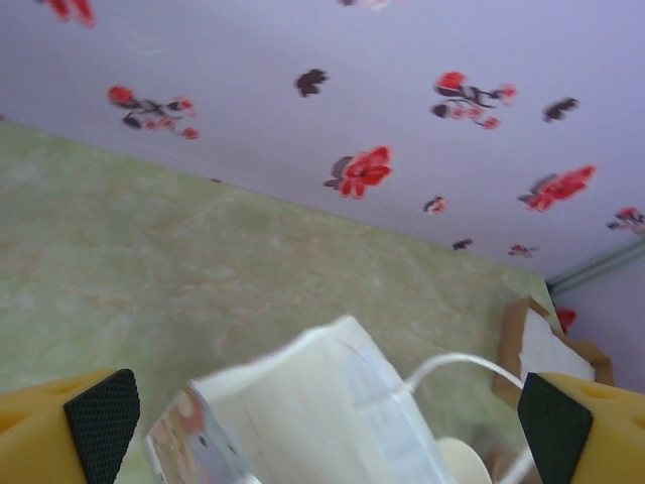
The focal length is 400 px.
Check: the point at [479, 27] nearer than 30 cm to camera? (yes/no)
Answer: no
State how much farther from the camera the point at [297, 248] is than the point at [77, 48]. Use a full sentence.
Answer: The depth of the point at [297, 248] exceeds that of the point at [77, 48] by 18.4 cm.
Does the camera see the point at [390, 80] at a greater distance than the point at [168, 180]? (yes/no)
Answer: no
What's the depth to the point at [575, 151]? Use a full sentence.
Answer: Relative to the camera, the point at [575, 151] sits at a depth of 58.7 cm.
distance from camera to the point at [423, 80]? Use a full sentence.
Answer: The point at [423, 80] lies at roughly 48.3 cm from the camera.
